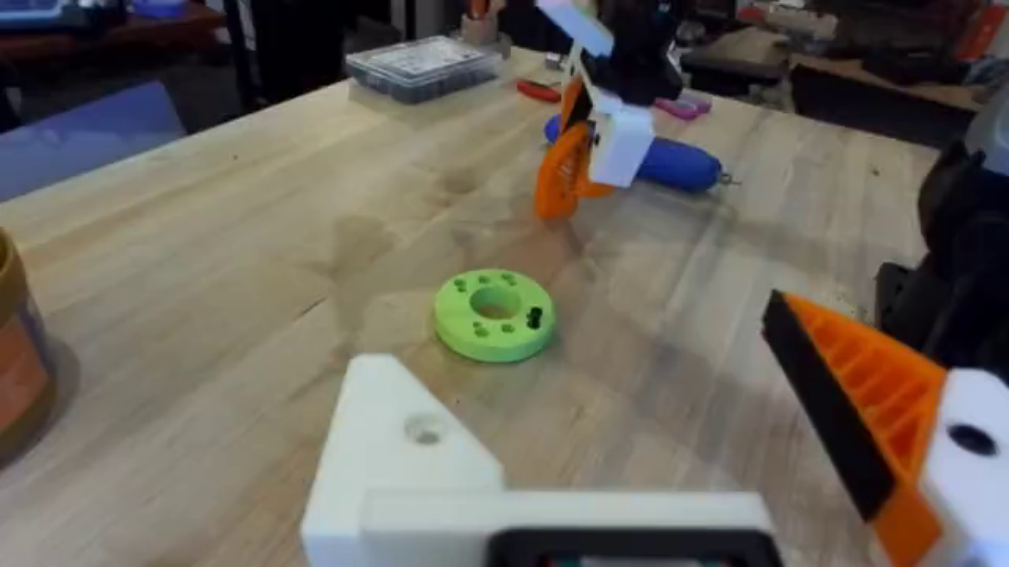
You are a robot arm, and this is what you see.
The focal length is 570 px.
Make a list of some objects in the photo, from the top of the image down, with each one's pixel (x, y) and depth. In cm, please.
clear plastic organizer box: [429, 68]; 77.8 cm
red pliers: [541, 92]; 82.1 cm
blue screwdriver: [667, 163]; 62.0 cm
green ring: [491, 315]; 43.2 cm

